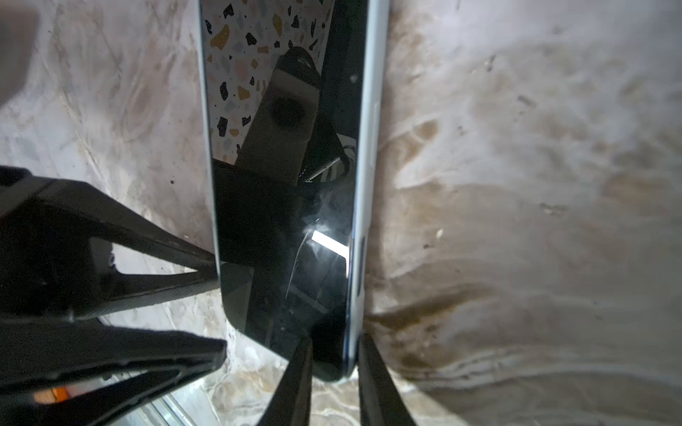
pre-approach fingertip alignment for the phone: left 2 cm, then up 5 cm
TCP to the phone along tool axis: 2 cm
